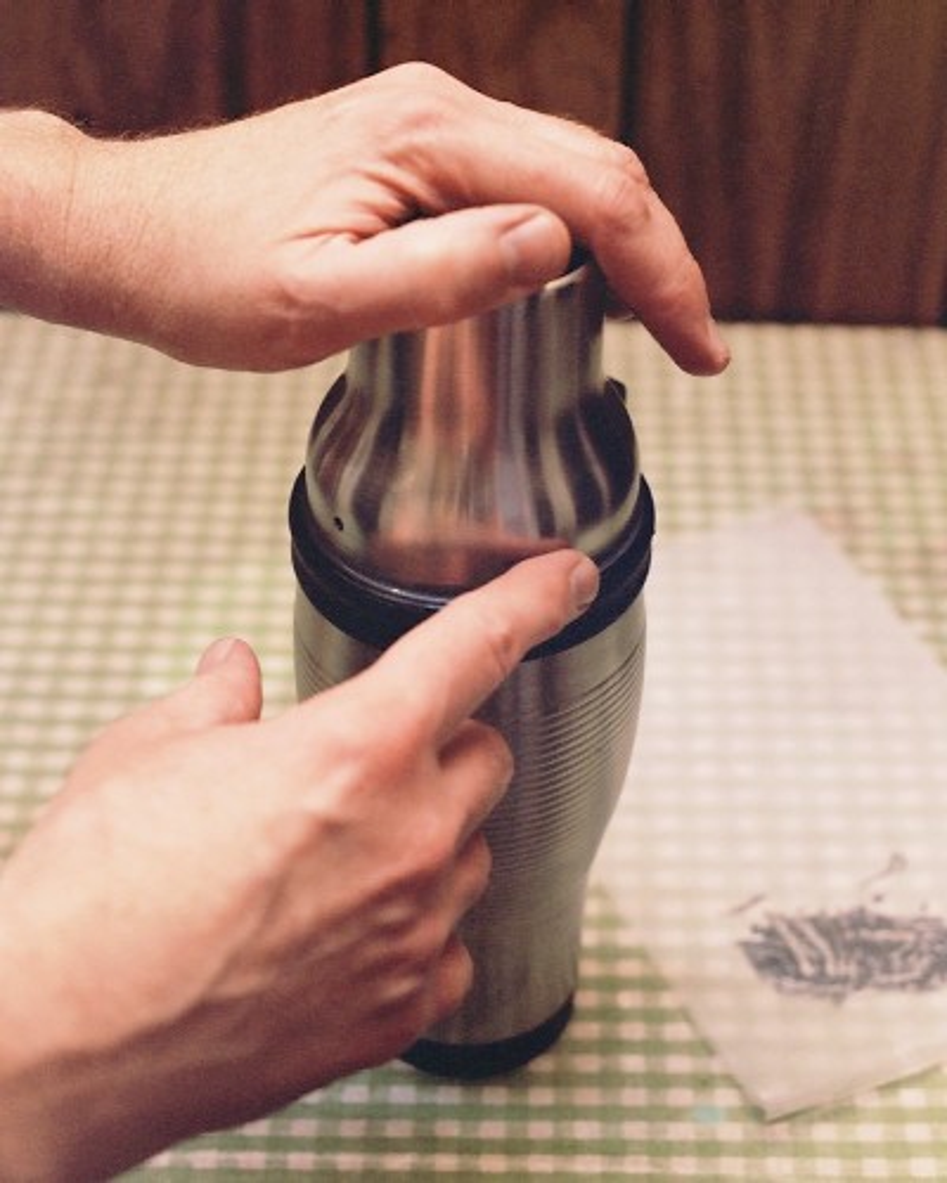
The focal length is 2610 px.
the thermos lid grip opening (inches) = 3.0
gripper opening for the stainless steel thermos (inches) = 3.2
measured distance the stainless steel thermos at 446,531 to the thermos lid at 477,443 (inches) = 0.9
